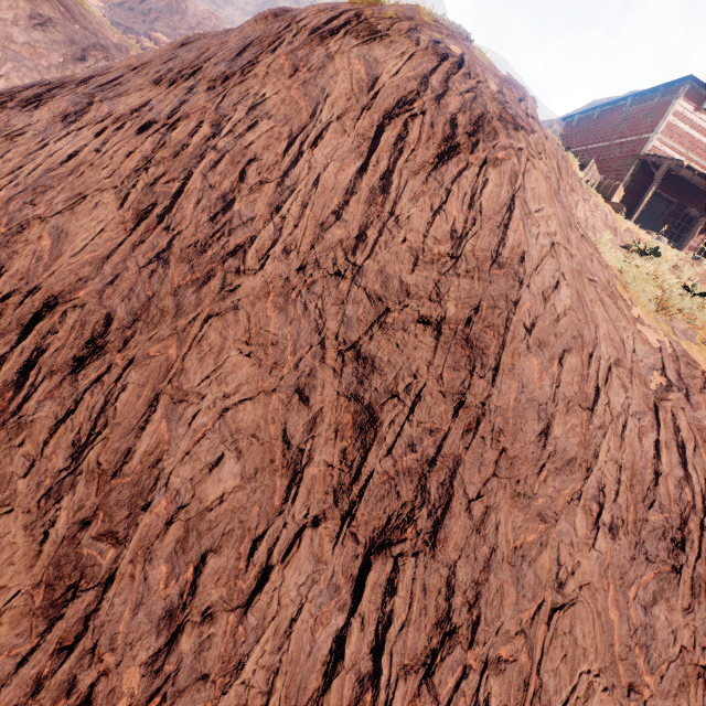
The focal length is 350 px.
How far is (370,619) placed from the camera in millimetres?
3055

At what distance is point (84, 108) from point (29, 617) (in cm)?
761

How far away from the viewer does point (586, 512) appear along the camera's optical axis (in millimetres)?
3465

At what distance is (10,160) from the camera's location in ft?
17.8

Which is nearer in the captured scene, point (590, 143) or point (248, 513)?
point (248, 513)

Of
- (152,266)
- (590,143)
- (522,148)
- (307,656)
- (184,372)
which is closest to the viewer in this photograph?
(307,656)

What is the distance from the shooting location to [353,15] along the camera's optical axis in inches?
221

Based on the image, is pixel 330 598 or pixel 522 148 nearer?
pixel 330 598

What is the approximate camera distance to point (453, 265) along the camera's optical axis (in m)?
3.76

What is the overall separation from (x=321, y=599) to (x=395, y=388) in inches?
78.3

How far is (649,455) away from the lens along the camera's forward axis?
146 inches

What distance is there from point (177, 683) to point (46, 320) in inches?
145

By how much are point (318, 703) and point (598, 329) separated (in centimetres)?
463

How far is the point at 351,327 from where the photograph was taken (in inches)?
145

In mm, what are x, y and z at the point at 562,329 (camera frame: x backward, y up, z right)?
(-3826, 257, 2266)

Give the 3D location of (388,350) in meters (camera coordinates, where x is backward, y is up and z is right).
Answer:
(-3.64, 0.03, 0.37)

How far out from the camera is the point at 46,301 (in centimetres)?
390

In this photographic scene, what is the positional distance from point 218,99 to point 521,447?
6.09 metres

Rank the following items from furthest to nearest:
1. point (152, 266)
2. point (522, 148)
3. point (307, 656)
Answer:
1. point (522, 148)
2. point (152, 266)
3. point (307, 656)

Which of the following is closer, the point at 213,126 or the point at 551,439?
the point at 551,439

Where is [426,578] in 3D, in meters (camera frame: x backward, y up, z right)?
(-3.18, -2.03, 0.66)

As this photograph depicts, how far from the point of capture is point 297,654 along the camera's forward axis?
293 cm

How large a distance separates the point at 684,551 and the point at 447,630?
2.50 meters
